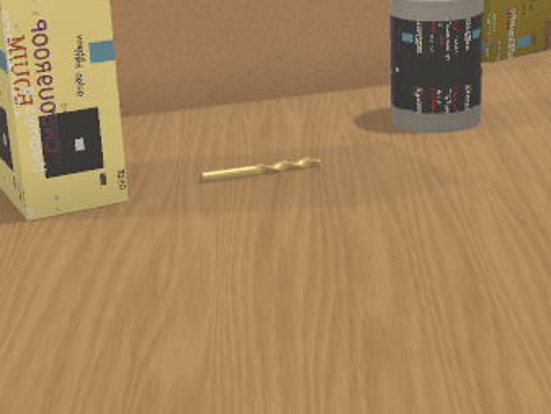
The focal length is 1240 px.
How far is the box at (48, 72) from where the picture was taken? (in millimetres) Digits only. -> 760
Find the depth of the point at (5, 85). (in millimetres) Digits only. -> 766
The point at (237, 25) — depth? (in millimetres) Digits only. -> 999
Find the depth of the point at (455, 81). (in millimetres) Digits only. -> 906
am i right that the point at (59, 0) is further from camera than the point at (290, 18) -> nope
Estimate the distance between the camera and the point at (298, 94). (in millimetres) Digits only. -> 1033
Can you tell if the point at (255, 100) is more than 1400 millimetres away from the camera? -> nope
